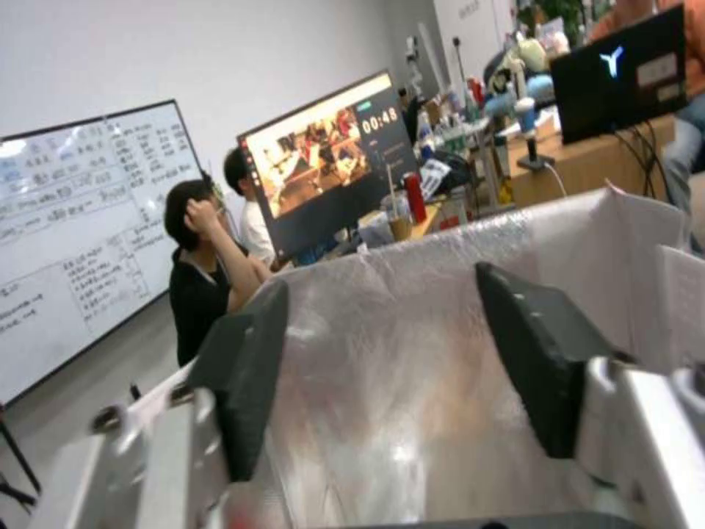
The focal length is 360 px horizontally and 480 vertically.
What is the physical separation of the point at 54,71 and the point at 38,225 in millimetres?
695

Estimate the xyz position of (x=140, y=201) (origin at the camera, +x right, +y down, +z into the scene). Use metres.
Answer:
(-1.337, -0.316, 2.264)

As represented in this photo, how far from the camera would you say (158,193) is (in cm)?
235.6

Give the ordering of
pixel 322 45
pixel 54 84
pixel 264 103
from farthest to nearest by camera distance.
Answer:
pixel 322 45 > pixel 264 103 > pixel 54 84

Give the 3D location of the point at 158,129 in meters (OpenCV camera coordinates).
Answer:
(-1.295, -0.700, 2.401)

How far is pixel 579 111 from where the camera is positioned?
166.7cm

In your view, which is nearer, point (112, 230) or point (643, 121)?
point (643, 121)

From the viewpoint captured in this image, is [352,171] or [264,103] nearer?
[352,171]

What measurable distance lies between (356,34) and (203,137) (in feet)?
8.897

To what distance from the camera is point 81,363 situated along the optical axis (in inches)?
81.48

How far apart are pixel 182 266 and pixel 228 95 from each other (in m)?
1.789

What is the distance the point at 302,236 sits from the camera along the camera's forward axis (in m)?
1.334

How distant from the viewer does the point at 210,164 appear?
8.958 feet

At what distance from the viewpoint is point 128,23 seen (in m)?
2.359

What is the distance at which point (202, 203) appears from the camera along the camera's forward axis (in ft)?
4.700

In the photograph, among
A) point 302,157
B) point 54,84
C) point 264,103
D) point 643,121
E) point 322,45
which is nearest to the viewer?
point 302,157

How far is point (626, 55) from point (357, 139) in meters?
1.233

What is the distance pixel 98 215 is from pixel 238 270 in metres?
1.192

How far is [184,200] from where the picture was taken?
1.441m

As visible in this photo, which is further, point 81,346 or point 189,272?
point 81,346

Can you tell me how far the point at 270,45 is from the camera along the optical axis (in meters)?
3.364

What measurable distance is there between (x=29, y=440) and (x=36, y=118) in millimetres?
1284

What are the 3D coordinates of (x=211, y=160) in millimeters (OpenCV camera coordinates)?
(-1069, -619, 2744)
